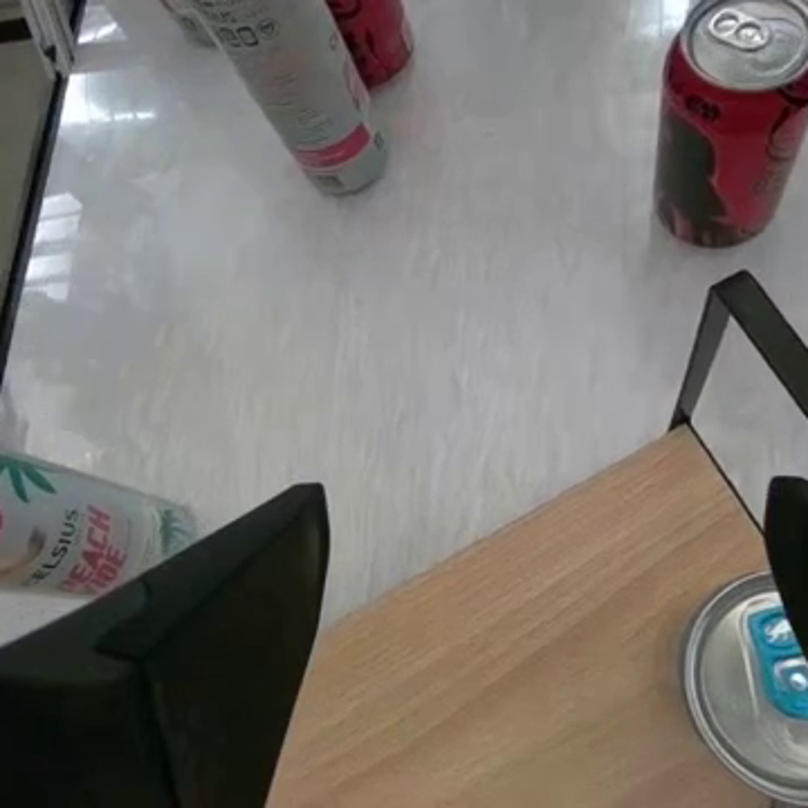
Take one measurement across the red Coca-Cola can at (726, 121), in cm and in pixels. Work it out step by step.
True size: about 5.8 cm
Edges: (660, 115), (803, 128)
Apparent size = sqrt((803 - 660)^2 + (128 - 115)^2) = 144 px
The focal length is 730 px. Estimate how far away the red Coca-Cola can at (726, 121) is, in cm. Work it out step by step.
Depth = focal length * true size / apparent size = 730 * 5.8 / 144 = 29.4 cm
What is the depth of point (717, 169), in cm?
32.0
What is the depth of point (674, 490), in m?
0.31
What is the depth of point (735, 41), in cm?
28.1
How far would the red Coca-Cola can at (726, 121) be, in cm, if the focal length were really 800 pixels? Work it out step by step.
Depth = focal length * true size / apparent size = 800 * 5.8 / 144 = 32.2 cm
